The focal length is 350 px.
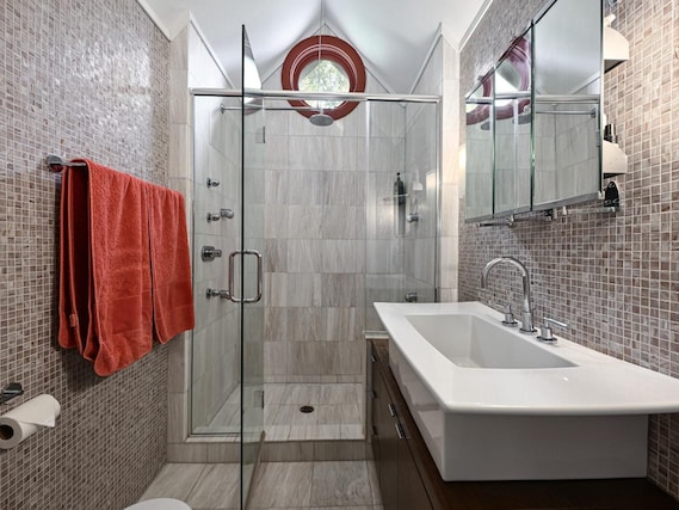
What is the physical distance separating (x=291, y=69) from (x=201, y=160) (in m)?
1.35

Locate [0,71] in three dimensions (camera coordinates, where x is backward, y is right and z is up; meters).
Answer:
(-1.03, -0.96, 0.52)

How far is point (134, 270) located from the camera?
1.49 metres

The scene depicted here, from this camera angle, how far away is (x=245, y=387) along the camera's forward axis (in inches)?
66.0

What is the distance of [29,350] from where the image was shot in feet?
3.72

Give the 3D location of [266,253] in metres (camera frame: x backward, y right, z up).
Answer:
(-3.05, -0.62, 0.01)

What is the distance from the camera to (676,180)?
76 cm

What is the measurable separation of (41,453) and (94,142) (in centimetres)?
113

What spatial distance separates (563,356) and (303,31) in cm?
319

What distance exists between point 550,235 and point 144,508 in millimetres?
1738

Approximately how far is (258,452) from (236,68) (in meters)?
2.60

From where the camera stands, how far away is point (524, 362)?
1120mm

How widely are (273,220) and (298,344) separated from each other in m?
1.08

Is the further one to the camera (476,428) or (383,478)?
(383,478)

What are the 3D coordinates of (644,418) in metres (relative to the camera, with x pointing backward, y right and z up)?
(-0.76, 0.67, -0.36)

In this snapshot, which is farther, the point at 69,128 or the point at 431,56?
the point at 431,56

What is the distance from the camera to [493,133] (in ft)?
5.05

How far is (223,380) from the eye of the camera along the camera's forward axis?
2102 millimetres

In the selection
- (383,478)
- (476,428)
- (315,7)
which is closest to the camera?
(476,428)

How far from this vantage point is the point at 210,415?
7.03 ft

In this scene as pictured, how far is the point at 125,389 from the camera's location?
1.65 metres

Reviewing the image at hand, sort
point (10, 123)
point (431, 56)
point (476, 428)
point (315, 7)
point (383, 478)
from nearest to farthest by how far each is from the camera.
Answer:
point (476, 428) → point (10, 123) → point (383, 478) → point (431, 56) → point (315, 7)

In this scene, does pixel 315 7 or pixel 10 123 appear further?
pixel 315 7
